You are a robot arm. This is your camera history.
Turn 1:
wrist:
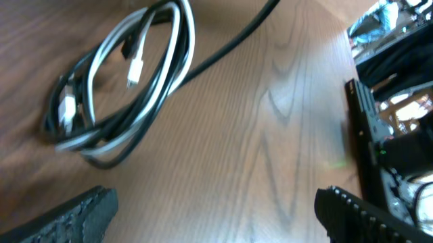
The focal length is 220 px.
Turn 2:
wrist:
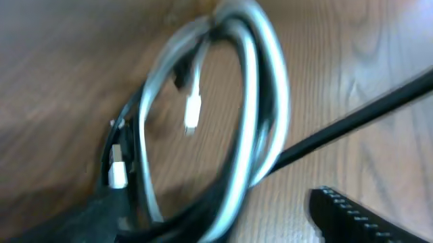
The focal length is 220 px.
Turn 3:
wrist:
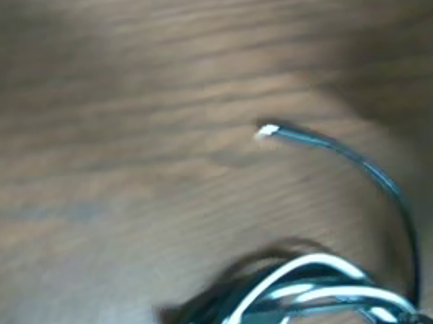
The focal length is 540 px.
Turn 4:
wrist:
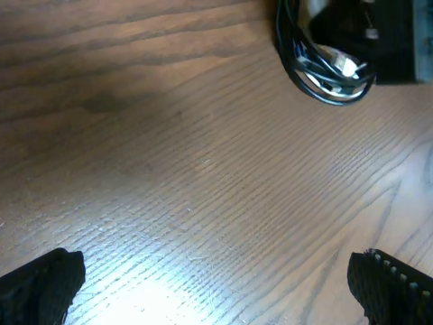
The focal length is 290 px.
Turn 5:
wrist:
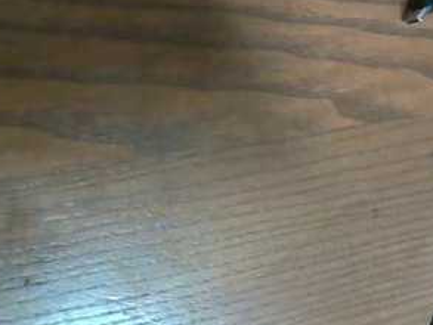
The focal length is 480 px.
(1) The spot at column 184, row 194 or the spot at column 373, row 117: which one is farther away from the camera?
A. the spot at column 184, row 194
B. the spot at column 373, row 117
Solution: B.
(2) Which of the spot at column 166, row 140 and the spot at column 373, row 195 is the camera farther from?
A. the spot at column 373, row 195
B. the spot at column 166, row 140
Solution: A.
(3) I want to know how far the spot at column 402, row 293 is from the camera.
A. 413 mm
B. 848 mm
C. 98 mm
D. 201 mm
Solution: D.
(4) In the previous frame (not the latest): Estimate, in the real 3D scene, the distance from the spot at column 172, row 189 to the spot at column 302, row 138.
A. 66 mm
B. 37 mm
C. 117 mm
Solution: C.
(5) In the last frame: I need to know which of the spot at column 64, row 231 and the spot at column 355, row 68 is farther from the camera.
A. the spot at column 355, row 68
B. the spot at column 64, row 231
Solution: A.
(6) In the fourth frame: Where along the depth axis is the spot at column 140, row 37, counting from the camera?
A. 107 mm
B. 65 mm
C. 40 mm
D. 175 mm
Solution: D.
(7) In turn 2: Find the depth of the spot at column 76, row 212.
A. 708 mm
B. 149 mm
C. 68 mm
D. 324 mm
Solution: C.
